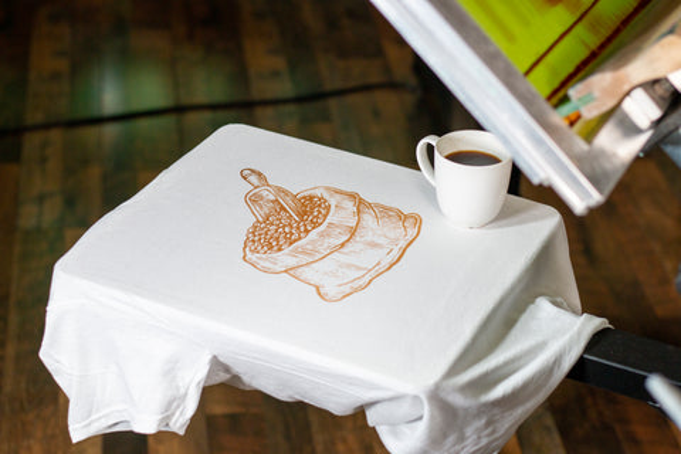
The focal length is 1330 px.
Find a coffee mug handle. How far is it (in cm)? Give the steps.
Pixel: (424, 158)
Opposite edges: (424, 138), (430, 183)
Apparent span = √((430 − 424)² + (183 − 138)²) = 45 px
Real span ≈ 5.4 cm
Depth = focal length × real span ÷ apparent span = 1330 × 5.4 ÷ 45 = 159.6 cm
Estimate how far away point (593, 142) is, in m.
1.235
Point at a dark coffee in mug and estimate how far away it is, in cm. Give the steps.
Pixel: (473, 158)
Opposite edges: (444, 156), (500, 161)
Apparent span = √((500 − 444)² + (161 − 156)²) = 56 px
Real span ≈ 6.5 cm
Depth = focal length × real span ÷ apparent span = 1330 × 6.5 ÷ 56 = 154.4 cm
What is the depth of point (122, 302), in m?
1.450
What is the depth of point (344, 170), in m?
1.642
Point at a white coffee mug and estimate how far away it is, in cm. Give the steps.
Pixel: (466, 176)
Opposite edges: (447, 134), (490, 220)
Apparent span = √((490 − 447)² + (220 − 134)²) = 96 px
Real span ≈ 11.0 cm
Depth = focal length × real span ÷ apparent span = 1330 × 11.0 ÷ 96 = 152.4 cm
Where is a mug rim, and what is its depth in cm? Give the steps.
Pixel: (487, 149)
Opposite edges: (436, 142), (512, 156)
Apparent span = √((512 − 436)² + (156 − 142)²) = 77 px
Real span ≈ 9.1 cm
Depth = focal length × real span ÷ apparent span = 1330 × 9.1 ÷ 77 = 157.2 cm
